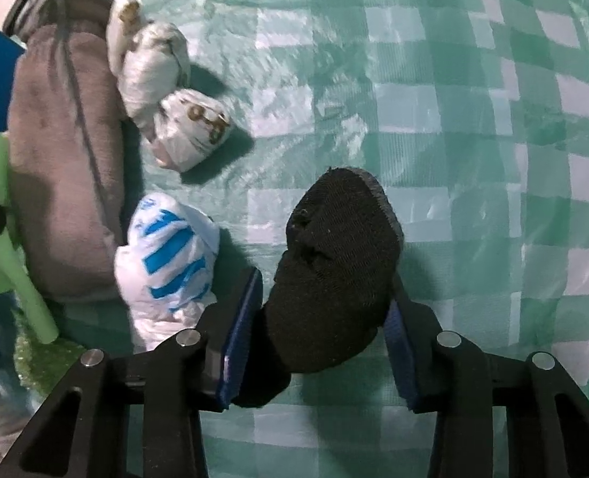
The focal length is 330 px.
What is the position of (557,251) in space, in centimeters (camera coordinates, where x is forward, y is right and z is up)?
(14.5, 14.9, -1.3)

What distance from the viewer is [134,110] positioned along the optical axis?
14.7 cm

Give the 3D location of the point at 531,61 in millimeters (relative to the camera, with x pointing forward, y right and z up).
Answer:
(149, 153, 110)

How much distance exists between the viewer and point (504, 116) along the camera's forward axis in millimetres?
153

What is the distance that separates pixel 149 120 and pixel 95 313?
129 mm

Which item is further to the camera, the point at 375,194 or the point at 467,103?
the point at 467,103

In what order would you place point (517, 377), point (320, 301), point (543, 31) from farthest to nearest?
1. point (543, 31)
2. point (320, 301)
3. point (517, 377)

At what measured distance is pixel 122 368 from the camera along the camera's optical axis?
74 mm

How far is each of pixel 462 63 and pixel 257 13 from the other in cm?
13.5

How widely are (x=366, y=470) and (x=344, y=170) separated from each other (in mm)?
173

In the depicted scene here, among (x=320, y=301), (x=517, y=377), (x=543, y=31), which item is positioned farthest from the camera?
(x=543, y=31)

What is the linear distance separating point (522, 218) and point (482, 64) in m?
0.096

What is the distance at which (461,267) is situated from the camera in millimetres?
155

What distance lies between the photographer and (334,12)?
0.555ft

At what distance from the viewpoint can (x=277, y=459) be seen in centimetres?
16.7

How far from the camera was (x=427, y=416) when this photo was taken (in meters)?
0.155

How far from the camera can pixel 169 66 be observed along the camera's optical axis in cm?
14.5

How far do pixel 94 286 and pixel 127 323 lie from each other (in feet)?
0.103

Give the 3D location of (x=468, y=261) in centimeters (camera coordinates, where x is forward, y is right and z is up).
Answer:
(15.5, 8.9, -1.4)

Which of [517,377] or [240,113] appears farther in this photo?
[240,113]

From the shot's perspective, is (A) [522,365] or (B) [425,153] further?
(B) [425,153]

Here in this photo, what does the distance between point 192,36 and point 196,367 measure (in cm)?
20.2

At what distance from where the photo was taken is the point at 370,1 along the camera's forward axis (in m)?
0.166
